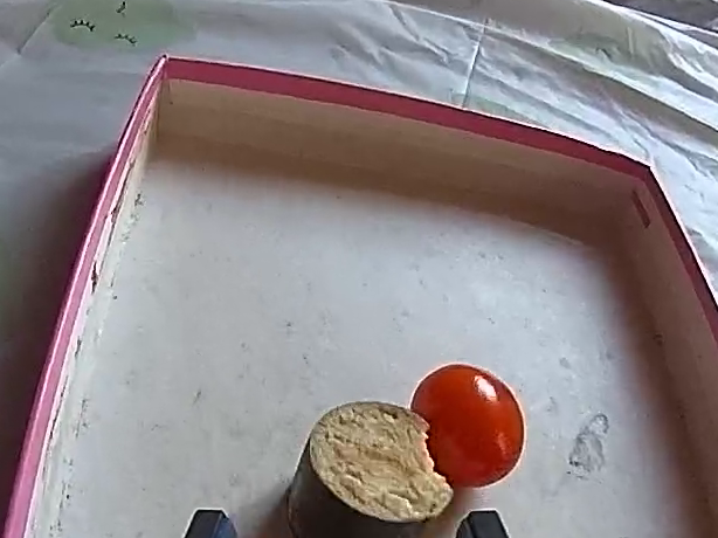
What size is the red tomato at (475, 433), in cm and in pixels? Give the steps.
Actual size ≈ 3.1 cm
Endpoints: (449, 364), (495, 483)
Size in the image = √((495 - 449)² + (483 - 364)²) = 128 px
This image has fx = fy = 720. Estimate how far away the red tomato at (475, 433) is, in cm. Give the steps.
Depth = focal length · actual size / size in the image = 720 · 3.1 / 128 = 17.4 cm
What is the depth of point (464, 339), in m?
0.214
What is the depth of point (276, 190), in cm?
23.5
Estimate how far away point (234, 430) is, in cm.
17.6
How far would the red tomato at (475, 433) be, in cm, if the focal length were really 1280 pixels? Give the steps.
Depth = focal length · actual size / size in the image = 1280 · 3.1 / 128 = 31.0 cm
